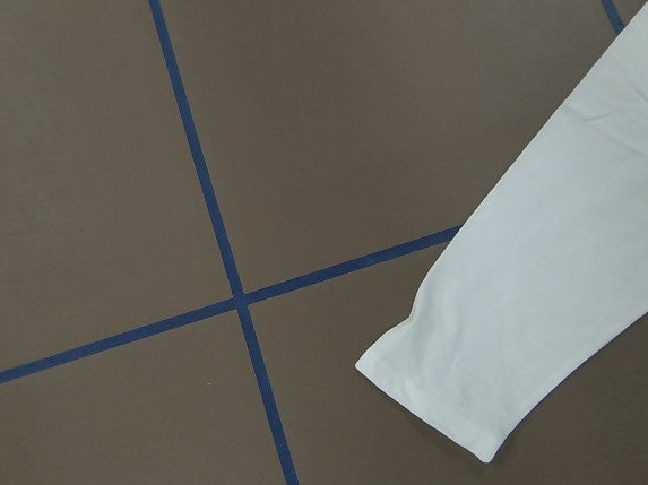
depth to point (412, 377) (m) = 0.436
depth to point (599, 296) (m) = 0.441
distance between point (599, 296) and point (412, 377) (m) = 0.171
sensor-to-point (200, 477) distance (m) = 0.434
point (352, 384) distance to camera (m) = 0.440
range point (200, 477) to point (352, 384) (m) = 0.148
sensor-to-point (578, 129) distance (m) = 0.466
